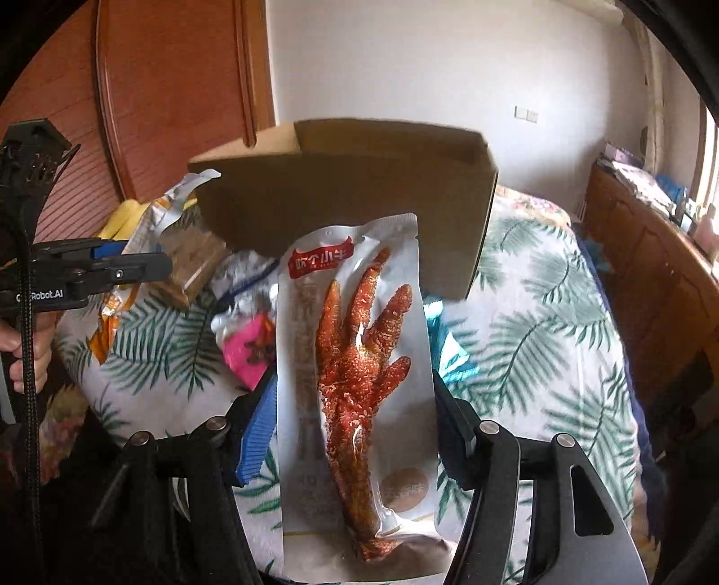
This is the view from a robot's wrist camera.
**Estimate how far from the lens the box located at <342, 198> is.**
20.8 cm.

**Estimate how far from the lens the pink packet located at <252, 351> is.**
18.5 cm.

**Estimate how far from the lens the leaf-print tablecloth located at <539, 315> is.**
22.0 cm.

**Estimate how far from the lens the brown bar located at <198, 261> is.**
25.2 cm.

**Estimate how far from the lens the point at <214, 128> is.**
90.0 cm.

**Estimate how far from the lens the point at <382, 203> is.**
19.9 cm.

